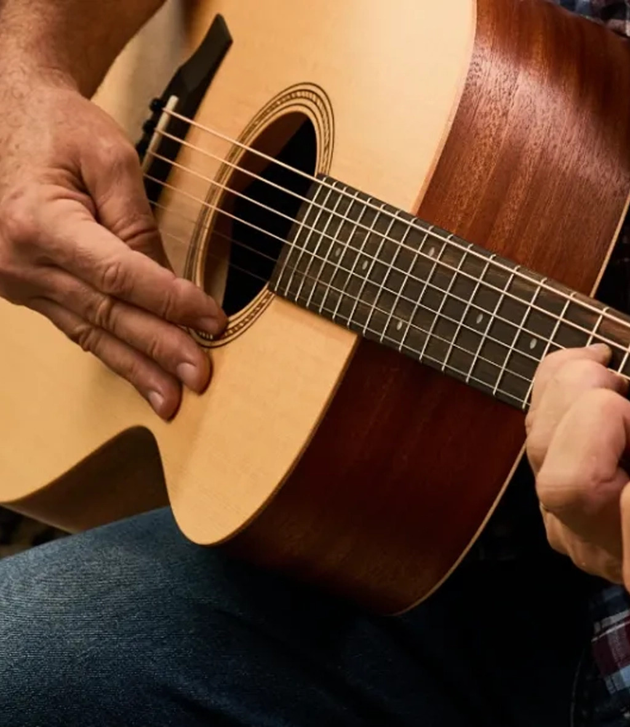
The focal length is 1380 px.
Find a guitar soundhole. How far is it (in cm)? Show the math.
Location: (259, 210)
Opposite edges: (224, 309), (298, 112)
Apparent size = sqrt((298 - 224)^2 + (309 - 112)^2) = 210 px
Real size: about 9.9 cm
Depth = focal length * real size / apparent size = 1380 * 9.9 / 210 = 65.1 cm
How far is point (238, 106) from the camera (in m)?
0.64
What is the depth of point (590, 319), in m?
0.49
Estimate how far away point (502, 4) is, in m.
0.57
